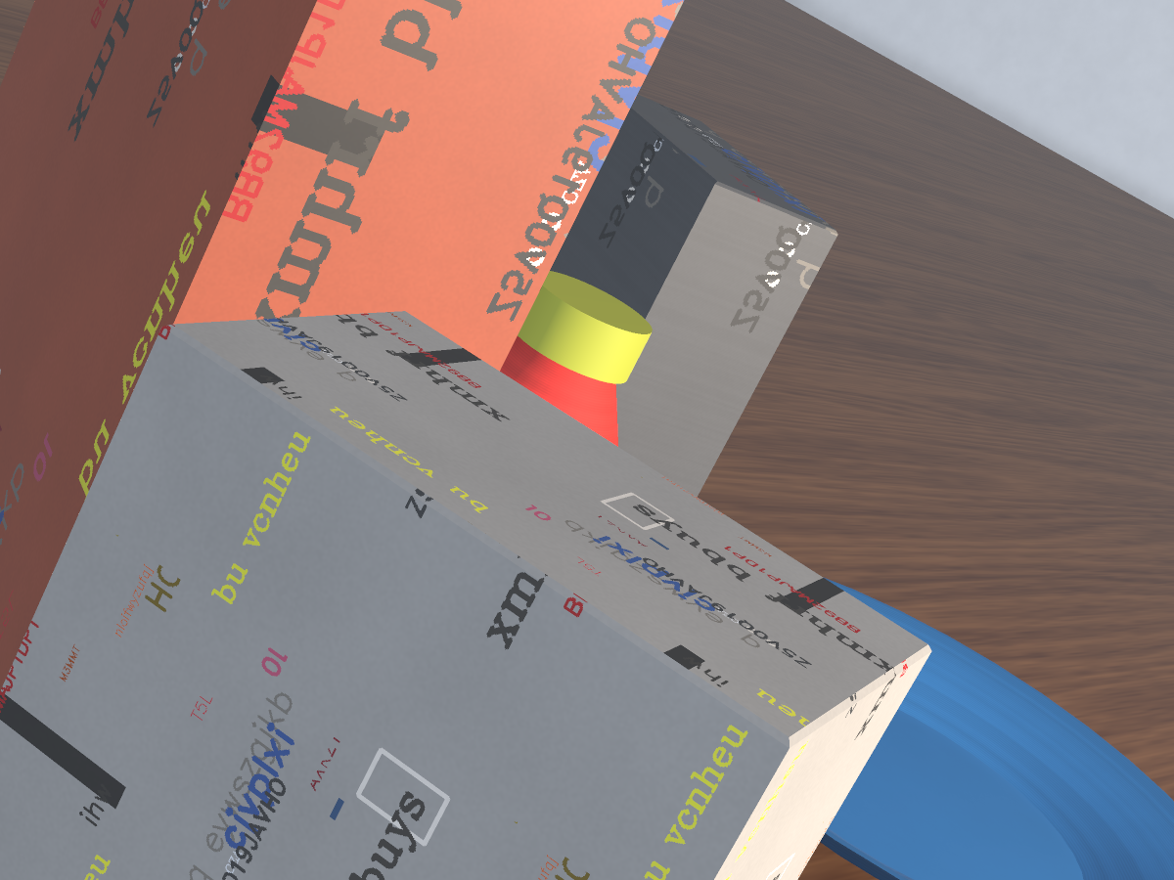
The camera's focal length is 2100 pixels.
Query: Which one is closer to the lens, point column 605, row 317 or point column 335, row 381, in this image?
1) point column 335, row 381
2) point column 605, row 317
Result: 1)
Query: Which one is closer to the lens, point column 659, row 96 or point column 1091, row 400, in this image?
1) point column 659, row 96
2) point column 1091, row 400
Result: 2)
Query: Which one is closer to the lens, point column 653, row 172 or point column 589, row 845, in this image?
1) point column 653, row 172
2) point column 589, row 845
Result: 2)
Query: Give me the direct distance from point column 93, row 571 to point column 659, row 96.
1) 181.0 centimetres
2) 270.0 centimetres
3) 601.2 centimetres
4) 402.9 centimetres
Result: 1)
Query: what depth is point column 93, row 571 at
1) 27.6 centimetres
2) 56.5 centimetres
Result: 1)
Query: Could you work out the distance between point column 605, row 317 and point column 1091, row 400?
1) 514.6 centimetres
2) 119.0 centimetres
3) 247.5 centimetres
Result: 2)
